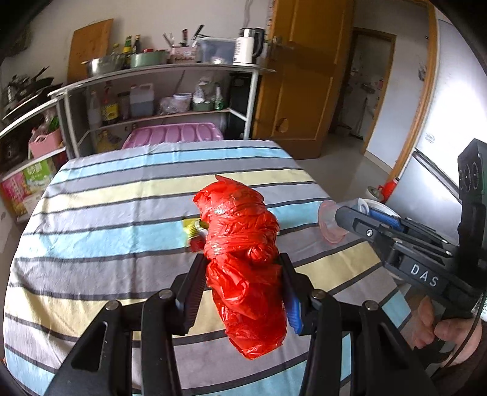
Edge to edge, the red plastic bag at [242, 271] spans 3.7cm.
